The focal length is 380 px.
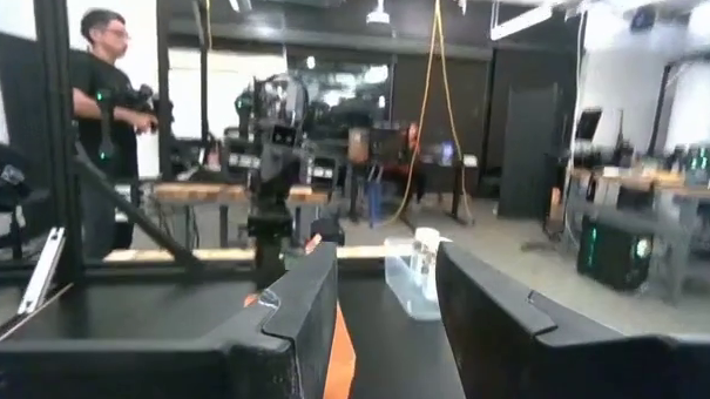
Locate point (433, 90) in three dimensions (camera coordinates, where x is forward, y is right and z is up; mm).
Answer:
(4834, 1001, 1381)

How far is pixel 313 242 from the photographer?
0.864 meters

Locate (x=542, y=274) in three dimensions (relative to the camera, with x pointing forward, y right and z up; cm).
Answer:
(328.1, 162.9, -64.6)

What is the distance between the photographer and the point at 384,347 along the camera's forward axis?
0.546 meters

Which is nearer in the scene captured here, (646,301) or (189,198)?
(189,198)

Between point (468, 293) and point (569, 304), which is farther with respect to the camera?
point (569, 304)

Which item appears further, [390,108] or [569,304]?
[390,108]

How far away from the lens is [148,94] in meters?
1.952

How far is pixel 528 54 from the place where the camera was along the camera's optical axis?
4.855 m

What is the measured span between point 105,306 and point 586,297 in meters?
3.116

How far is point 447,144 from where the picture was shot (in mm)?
4918

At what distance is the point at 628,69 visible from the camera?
4464 millimetres

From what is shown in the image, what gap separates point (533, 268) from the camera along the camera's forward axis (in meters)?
3.405

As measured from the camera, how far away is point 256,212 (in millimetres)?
742

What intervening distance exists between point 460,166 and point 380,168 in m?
1.191

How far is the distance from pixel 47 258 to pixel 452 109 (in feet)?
15.659

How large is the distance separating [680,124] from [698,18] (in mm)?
1279
